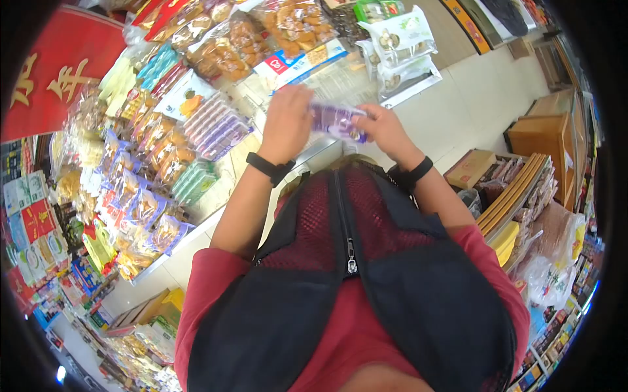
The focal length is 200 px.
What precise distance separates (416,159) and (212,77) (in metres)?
0.574

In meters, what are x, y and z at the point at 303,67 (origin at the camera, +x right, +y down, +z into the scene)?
(0.003, -0.322, 0.447)

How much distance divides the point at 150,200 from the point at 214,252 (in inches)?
14.31

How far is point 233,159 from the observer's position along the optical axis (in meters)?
0.571

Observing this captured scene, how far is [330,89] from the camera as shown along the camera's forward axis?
506 millimetres

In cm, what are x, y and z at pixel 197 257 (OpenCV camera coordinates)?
(-17.7, 10.9, 29.3)

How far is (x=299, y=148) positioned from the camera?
34.3 centimetres

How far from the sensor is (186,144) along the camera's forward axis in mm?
493

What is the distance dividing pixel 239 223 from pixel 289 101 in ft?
0.730

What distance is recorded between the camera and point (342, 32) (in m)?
0.419

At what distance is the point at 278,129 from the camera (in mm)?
321

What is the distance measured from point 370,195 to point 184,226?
0.556 metres

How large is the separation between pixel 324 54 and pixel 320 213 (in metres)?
0.424

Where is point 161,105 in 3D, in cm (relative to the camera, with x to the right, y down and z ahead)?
(-38.0, -23.4, 40.5)

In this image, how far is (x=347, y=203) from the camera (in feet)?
0.864

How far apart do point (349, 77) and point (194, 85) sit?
0.423m

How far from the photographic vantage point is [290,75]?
45.3cm

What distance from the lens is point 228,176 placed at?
0.581m
